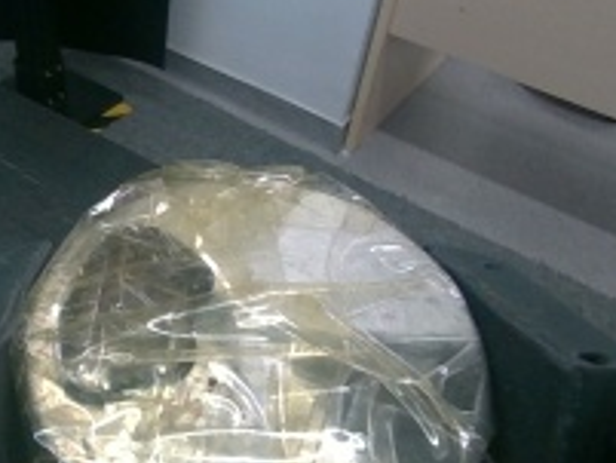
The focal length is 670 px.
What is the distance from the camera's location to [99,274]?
0.085 m

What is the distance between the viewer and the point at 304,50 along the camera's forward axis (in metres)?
1.748

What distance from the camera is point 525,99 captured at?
2.185 metres

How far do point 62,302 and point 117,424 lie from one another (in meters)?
0.018

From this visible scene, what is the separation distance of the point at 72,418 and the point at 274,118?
6.123 ft

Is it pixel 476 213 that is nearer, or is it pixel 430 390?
pixel 430 390

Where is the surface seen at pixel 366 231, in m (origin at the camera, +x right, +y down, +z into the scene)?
(0.008, 0.000, 0.098)

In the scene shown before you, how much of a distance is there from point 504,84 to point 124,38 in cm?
118.6

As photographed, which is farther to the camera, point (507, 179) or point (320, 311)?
point (507, 179)

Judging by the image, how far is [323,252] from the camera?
9.4cm

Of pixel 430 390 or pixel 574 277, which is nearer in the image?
pixel 430 390

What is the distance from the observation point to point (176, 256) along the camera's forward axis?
8.8cm

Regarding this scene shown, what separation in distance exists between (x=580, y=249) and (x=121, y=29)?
4.269 ft

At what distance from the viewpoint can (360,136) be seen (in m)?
1.880

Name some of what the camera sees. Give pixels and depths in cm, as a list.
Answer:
- jar (258,369): 8.0 cm

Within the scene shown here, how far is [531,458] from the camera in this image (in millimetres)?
85

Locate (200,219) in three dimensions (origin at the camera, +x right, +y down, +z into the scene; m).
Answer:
(-0.015, -0.002, 0.093)

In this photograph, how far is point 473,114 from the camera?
210.0 centimetres
